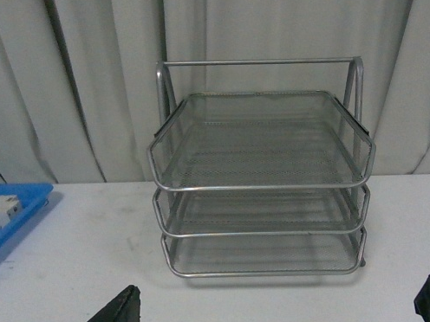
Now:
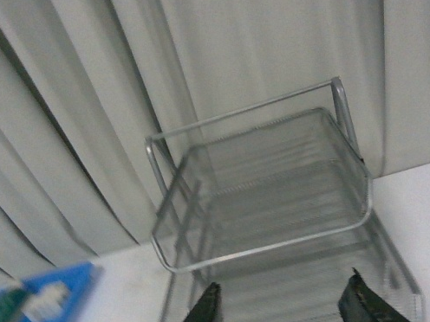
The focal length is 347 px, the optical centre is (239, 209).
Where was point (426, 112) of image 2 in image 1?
[414, 125]
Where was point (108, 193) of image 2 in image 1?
[94, 115]
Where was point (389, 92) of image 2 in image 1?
[390, 95]
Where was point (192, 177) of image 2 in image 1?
[187, 120]
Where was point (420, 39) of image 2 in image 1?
[429, 54]
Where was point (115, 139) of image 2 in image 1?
[119, 61]
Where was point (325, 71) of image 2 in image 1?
[340, 57]
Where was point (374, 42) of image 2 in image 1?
[391, 45]
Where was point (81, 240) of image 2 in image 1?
[48, 158]
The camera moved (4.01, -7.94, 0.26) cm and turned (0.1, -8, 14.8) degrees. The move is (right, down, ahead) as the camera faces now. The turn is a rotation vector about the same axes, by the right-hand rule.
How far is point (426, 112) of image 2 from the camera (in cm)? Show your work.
Same point in image 1: (414, 125)
Lens distortion: small
With the camera's turn undone = (414, 125) rotated by (-0.1, 8, -14.8) degrees = (449, 67)
Shift in y = 67 - 112 = -45 px
Pixels from centre = 67 - 209 = -142 px
Depth = (focal length * move down - pixels from centre * move ahead) / shift = (347 * (-7.94) - (-142) * 0.26) / (-45) = (-2755.18 - (-36.92)) / (-45) = -2718.26 / (-45) = 60.4 cm
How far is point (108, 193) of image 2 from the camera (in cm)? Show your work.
Same point in image 1: (94, 115)
Lens distortion: small
With the camera's turn undone = (94, 115) rotated by (-0.1, 8, -14.8) degrees = (130, 152)
Shift in y = 152 - 193 = -41 px
Pixels from centre = 152 - 209 = -57 px
Depth = (focal length * move down - pixels from centre * move ahead) / shift = (347 * (-7.94) - (-57) * 0.26) / (-41) = (-2755.18 - (-14.82)) / (-41) = -2740.36 / (-41) = 66.8 cm
